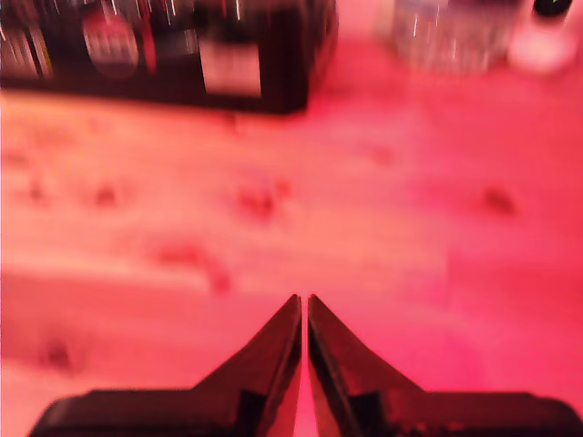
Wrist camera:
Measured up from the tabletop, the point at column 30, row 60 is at 5 centimeters.
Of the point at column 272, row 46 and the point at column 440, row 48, the point at column 440, row 48 is lower.
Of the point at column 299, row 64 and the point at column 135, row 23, the point at column 299, row 64 is lower.
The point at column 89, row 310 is 0 centimeters above the tabletop.
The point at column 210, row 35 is 8 centimeters above the tabletop.
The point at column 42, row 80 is 2 centimeters above the tabletop.
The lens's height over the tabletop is 22 centimeters.
